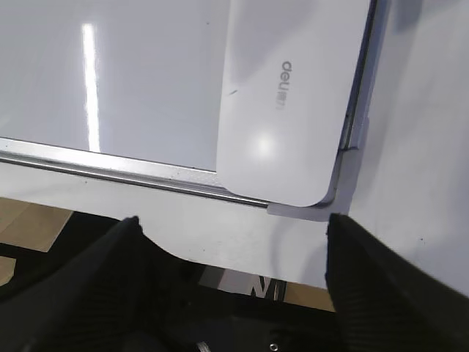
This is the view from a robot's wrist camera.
With respect to the fingers, the eraser at pixel column 293, row 96 is located on the right.
The forward distance from the fingertips along the approach axis to the eraser at pixel column 293, row 96 is 6.9 centimetres.
To bring the jaws onto the eraser at pixel column 293, row 96 vertically in the wrist view, the gripper should travel 3.1 centimetres up.
